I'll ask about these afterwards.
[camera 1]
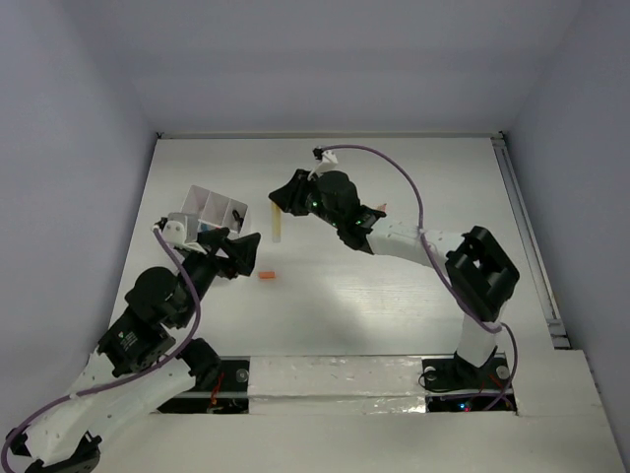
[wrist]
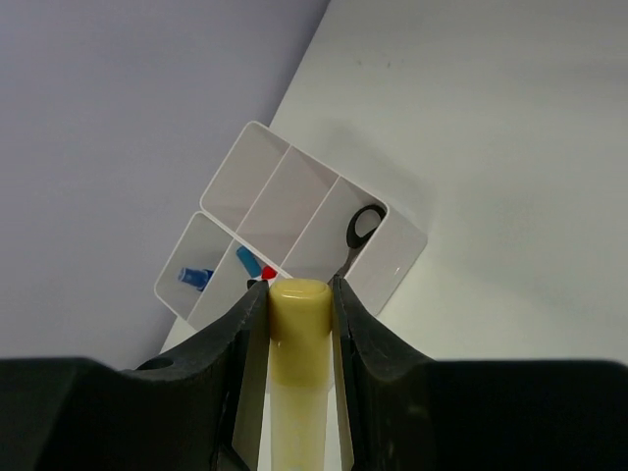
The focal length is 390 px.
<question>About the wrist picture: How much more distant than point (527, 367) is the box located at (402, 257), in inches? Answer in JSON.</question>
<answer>{"value_in": 11.7}</answer>
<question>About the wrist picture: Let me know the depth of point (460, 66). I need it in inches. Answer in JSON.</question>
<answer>{"value_in": 15.0}</answer>
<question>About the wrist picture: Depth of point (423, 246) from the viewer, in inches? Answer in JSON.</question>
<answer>{"value_in": 13.5}</answer>
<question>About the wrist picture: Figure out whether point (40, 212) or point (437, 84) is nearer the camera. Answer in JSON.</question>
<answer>{"value": "point (437, 84)"}</answer>
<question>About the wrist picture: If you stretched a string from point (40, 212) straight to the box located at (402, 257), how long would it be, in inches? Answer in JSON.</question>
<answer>{"value_in": 16.7}</answer>
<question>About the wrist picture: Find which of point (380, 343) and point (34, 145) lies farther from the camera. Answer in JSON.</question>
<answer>{"value": "point (34, 145)"}</answer>
